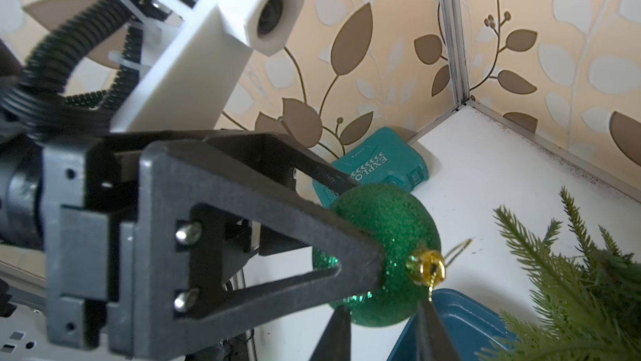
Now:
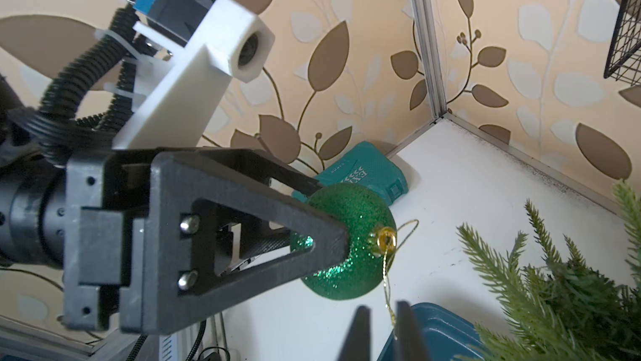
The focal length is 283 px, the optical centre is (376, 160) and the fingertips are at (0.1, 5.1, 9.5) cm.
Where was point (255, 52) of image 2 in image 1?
[279, 19]
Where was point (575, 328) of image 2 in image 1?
[618, 318]
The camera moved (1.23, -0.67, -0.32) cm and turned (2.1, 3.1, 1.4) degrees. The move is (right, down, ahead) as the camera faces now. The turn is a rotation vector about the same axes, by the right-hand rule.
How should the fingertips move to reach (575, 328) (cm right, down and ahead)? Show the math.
In image 1: (618, 318)
Lens distortion: small
With the camera's turn undone = (618, 318) rotated by (-2.1, -3.1, -1.4) degrees = (601, 319)
Shift in x = 601 − 575 = 26 px
Pixels from centre = 601 − 376 = 225 px
Depth = (focal length × move right − pixels from centre × move ahead) / shift = (283 × 1.23 − 225 × (-0.32)) / 26 = (348.09 − (-72)) / 26 = 420.09 / 26 = 16.2 cm
Right of the camera ≈ 11.4 cm
Down from the camera ≈ 9.0 cm
Offset = (right, down, depth) − fingertips = (11.4, 9.0, 16.2) − (0.1, 5.1, 9.5) = (11.3, 3.9, 6.7) cm
Would closing now pinch that exact spot? no
